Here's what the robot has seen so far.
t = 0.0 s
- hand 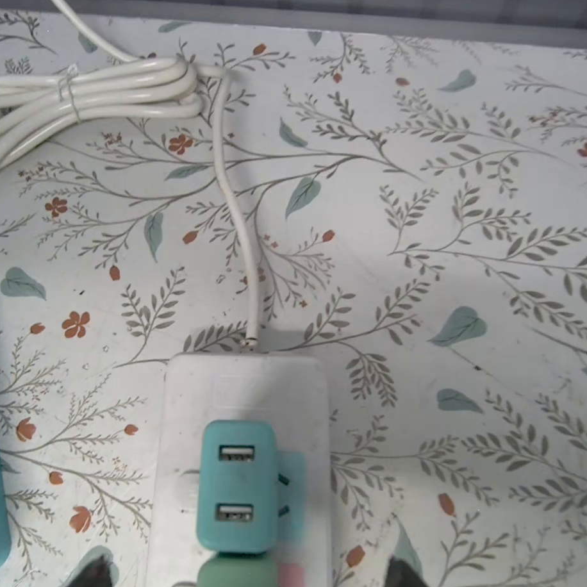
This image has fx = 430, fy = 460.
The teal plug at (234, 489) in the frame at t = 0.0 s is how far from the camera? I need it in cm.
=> 14.5
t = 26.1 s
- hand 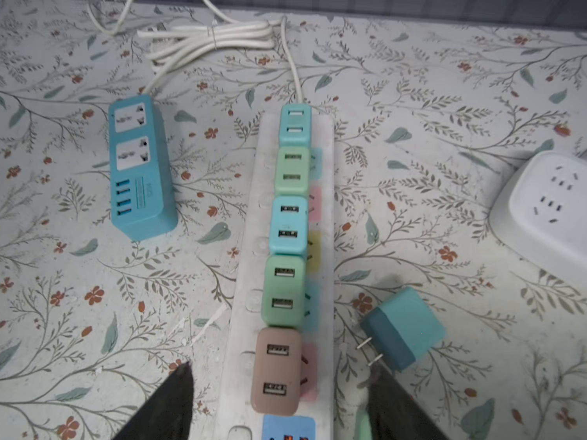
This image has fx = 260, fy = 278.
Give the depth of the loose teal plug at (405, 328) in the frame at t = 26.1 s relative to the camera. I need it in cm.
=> 19.2
